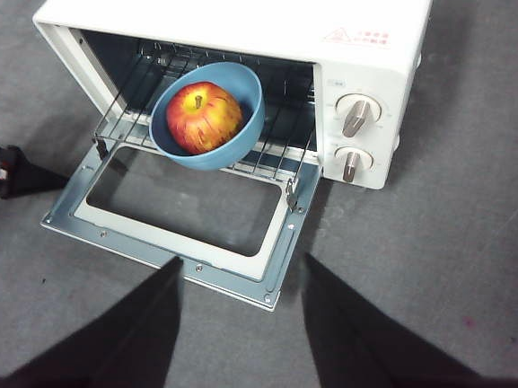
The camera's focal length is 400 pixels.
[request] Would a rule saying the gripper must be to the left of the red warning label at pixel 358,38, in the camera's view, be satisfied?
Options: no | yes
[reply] yes
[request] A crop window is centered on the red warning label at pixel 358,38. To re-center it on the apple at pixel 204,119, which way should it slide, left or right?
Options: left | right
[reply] left
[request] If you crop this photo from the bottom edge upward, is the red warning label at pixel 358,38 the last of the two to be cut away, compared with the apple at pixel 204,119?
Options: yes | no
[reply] yes
